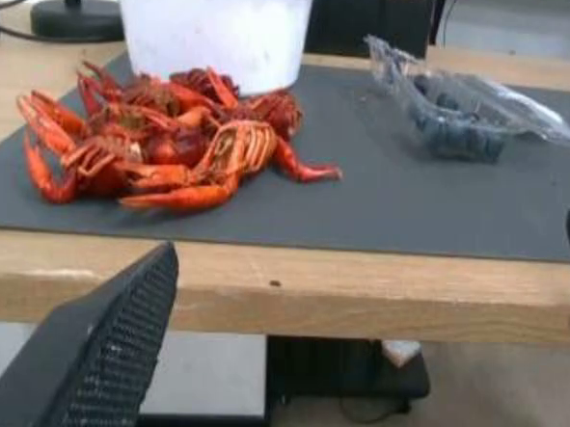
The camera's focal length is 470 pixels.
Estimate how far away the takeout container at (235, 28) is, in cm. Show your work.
Real size: about 18.6 cm
Edge pixels: (122, 19), (305, 34)
Size in pixels = sqrt((305 - 122)^2 + (34 - 19)^2) = 184 px
Distance from the camera = focal length * real size / size in pixels = 470 * 18.6 / 184 = 47.5 cm
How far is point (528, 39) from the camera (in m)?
2.861
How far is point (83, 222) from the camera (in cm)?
27.4
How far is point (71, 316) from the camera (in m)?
0.084
